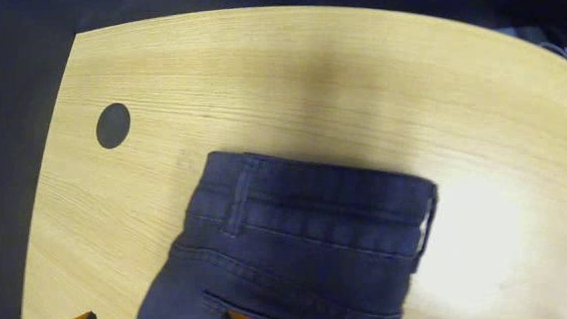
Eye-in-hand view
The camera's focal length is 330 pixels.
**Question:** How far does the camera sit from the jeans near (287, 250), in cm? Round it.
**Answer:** 24 centimetres

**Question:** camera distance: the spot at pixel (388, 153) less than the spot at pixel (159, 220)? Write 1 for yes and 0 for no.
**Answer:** 1

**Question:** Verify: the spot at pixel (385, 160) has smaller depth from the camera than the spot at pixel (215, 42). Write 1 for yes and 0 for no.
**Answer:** 1

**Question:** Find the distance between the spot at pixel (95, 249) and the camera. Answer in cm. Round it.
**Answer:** 31 centimetres

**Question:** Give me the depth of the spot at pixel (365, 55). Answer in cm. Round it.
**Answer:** 26 centimetres

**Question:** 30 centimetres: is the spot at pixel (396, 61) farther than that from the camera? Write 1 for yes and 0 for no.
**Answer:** 0

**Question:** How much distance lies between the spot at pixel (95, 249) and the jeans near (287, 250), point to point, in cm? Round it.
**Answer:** 23 centimetres

